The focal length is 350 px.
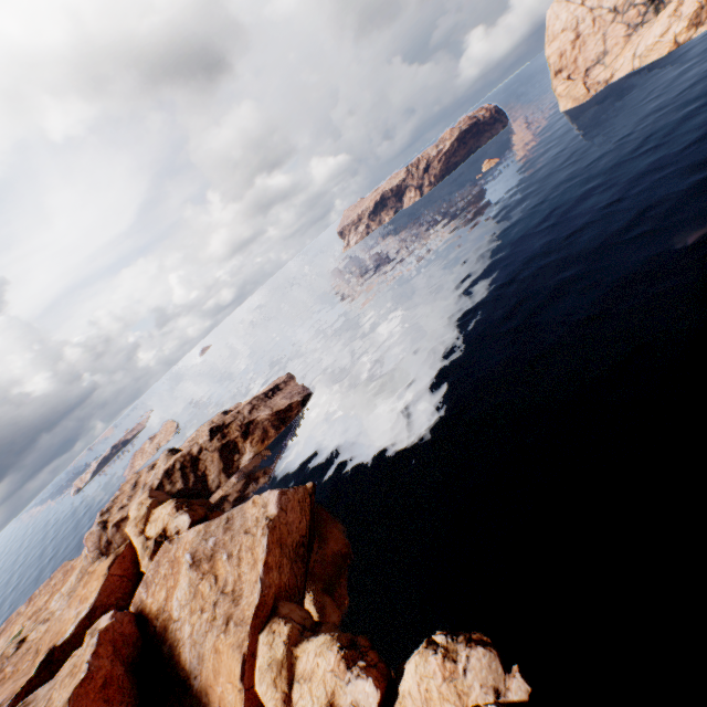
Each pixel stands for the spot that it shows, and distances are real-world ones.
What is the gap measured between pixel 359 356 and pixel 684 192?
55835 mm

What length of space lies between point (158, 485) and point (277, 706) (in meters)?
57.6

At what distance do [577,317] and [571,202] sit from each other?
3527cm

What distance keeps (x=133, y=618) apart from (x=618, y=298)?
70.7 meters

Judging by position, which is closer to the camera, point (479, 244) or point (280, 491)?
point (280, 491)

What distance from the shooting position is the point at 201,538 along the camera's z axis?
44250mm

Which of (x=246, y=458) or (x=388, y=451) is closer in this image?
(x=388, y=451)

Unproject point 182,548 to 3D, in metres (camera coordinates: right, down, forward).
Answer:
(-22.48, 25.68, 46.56)

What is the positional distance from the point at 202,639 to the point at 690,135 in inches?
3741

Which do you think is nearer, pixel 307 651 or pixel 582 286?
pixel 307 651

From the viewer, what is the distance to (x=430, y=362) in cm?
5578

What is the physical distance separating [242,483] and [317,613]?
121ft

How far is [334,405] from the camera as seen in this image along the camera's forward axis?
218 feet

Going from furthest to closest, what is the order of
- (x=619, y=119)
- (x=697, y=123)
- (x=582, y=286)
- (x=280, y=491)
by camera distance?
(x=619, y=119) > (x=697, y=123) > (x=582, y=286) > (x=280, y=491)

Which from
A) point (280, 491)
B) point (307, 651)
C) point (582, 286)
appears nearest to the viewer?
point (307, 651)

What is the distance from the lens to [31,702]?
130 ft

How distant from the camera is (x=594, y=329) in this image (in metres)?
38.8

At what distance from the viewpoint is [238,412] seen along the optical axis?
77188 millimetres

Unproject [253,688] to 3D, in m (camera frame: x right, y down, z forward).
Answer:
(-8.29, 27.80, 29.31)

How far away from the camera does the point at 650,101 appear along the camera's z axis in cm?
7588

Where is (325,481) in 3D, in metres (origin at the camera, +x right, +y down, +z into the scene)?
(-4.04, 18.31, 50.72)

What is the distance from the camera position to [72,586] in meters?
68.7

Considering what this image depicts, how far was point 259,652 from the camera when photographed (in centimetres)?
3028
